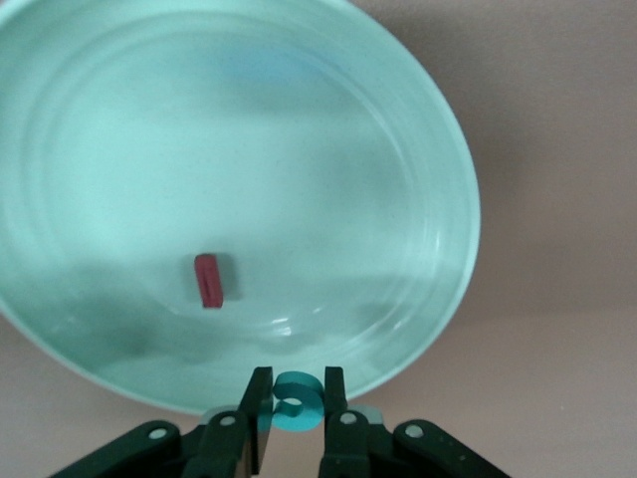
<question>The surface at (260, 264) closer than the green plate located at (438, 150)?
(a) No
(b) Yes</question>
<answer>a</answer>
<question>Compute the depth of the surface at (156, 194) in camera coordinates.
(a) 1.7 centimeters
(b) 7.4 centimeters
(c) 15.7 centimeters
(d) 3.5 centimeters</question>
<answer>c</answer>
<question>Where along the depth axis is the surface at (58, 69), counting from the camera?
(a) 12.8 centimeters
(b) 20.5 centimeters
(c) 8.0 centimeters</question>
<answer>a</answer>
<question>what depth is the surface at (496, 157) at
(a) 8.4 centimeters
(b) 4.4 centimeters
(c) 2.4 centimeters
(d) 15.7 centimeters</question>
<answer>d</answer>
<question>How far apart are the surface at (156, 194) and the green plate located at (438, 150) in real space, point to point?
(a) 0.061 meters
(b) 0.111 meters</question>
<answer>b</answer>
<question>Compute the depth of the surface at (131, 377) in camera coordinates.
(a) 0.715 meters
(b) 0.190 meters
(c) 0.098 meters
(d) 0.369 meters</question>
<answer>b</answer>
